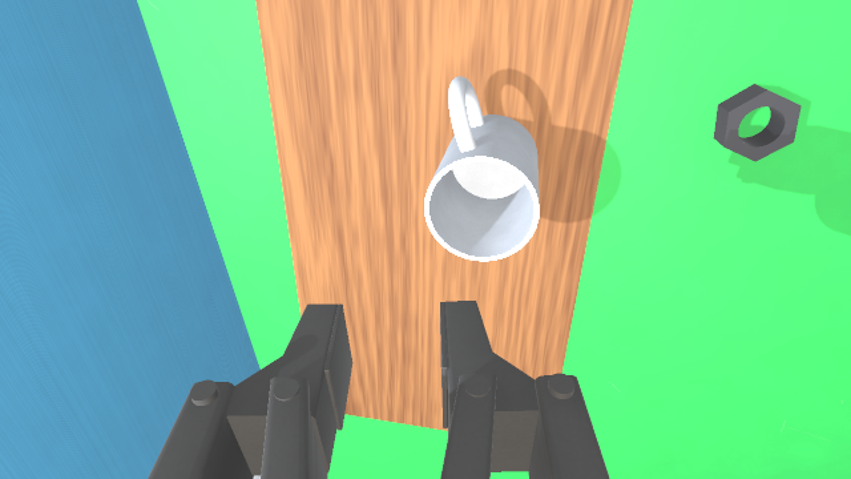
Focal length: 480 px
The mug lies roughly 26.4 cm from the fingertips.
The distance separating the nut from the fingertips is 30.5 cm.
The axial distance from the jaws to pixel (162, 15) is 30.3 cm.
